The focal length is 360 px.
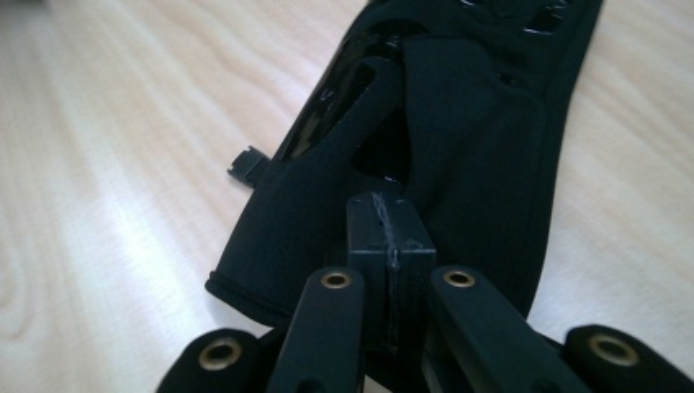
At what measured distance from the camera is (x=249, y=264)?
97 mm

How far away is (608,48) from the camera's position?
158 millimetres

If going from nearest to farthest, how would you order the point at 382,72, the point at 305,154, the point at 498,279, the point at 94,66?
the point at 498,279
the point at 305,154
the point at 382,72
the point at 94,66

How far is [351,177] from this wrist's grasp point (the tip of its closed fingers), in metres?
0.016

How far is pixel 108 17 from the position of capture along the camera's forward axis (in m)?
0.181

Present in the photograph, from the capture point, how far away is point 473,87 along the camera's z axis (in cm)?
13.8

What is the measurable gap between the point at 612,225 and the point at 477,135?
57mm

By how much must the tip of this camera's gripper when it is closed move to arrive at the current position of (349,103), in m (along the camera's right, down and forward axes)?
(-0.008, -0.041, 0.020)

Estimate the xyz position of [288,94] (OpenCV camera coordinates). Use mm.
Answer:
(-25, -44, 152)

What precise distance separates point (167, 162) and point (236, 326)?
79 millimetres

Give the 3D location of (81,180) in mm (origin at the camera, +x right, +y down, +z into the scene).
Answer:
(-104, -6, 138)

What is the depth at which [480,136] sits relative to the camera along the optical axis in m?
0.123

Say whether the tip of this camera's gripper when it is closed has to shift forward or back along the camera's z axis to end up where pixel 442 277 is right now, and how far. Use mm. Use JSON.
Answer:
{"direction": "back", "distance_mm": 43}

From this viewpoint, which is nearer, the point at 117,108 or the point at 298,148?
the point at 298,148

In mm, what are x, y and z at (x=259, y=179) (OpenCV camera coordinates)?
(-32, -6, 133)

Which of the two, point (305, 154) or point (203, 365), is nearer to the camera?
point (203, 365)

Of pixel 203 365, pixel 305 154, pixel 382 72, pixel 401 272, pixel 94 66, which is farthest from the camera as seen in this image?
pixel 94 66

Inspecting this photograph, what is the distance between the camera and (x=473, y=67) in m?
0.146

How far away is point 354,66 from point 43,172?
0.132 meters

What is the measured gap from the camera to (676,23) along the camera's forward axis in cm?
16.2

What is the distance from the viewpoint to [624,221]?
123 millimetres

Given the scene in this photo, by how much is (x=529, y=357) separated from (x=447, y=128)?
0.090 m

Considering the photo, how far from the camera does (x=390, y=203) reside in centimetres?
9.5

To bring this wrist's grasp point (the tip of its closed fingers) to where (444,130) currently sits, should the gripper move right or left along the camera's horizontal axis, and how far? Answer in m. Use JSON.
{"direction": "right", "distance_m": 0.026}

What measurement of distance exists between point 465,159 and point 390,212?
42 mm

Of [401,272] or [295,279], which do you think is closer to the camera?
[401,272]

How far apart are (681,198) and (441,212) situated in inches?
3.64
